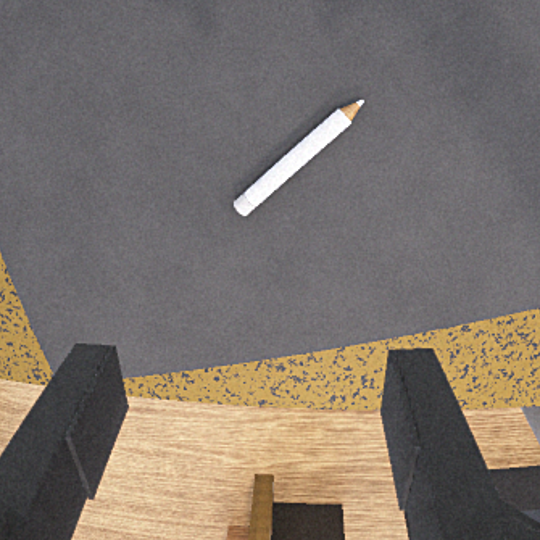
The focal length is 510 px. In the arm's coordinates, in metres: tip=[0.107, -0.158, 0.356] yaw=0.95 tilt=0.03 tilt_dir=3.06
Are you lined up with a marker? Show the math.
Marker: at (295, 158)
Going straight down, the gripper lands at: (285, 157)
Offset right in the image ≈ 0.008 m
Offset up in the image ≈ 0.001 m
Image right, in the arm's axes = (cos(yaw), sin(yaw)) = (cos(0.95), sin(0.95)) = (0.582, 0.813)
Image up, in the arm's axes = (-sin(yaw), cos(yaw)) = (-0.813, 0.582)
Move = offset right * image right + offset up * image up = 0.008 * (0.582, 0.813) + 0.001 * (-0.813, 0.582) = (0.004, 0.007) m
New position = tip + move = (0.107, -0.158) + (0.004, 0.007) = (0.111, -0.151) m
Distance to move = sqrt(0.004^2 + 0.007^2) = 0.008 m
Lined up (within 0.02 m)? 0.008 < 0.02, so yes
